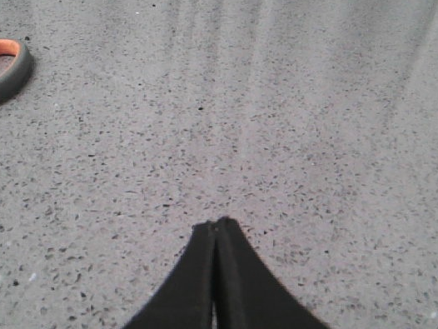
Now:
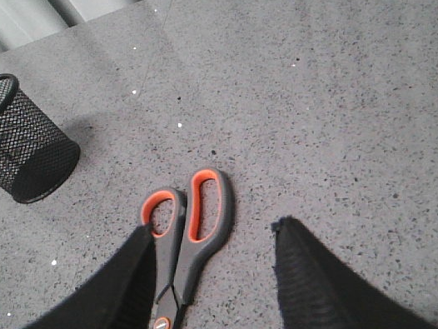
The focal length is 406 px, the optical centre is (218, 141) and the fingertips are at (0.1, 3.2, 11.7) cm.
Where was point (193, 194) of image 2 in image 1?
out of view
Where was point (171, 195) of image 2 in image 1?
out of view
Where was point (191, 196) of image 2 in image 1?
out of view
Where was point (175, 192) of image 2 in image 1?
out of view
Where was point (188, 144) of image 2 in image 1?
[0, 26]
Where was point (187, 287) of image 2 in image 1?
out of view
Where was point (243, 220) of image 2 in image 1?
[31, 93]
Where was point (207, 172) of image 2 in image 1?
[10, 43]
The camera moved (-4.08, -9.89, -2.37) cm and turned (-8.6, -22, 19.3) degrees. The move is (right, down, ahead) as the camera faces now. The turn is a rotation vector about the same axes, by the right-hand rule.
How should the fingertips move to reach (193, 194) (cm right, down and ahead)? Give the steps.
Same point in image 1: out of view, so can't triangulate
Estimated depth ~ 30.8 cm
Right of the camera = (x - centre x) * depth / focal length = (193 - 218) * 30.8 / 406 = -1.9 cm
Down from the camera = (y - centre y) * depth / focal length = (194 - 141) * 30.8 / 406 = 4.0 cm
From the fingertips = (right, down, depth) - fingertips = (-1.9, 4.0, 30.8) - (0.1, 3.2, 11.7) = (-2.0, 0.8, 19.1) cm
Between the fingers? no
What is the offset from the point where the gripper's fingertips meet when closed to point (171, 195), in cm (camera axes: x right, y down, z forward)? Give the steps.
Same point in image 1: out of view, so can't triangulate
Estimated depth ~ 31.8 cm
Right of the camera = (x - centre x) * depth / focal length = (171 - 218) * 31.8 / 406 = -3.7 cm
Down from the camera = (y - centre y) * depth / focal length = (195 - 141) * 31.8 / 406 = 4.2 cm
From the fingertips = (right, down, depth) - fingertips = (-3.7, 4.2, 31.8) - (0.1, 3.2, 11.7) = (-3.8, 1.0, 20.1) cm
Between the fingers? no
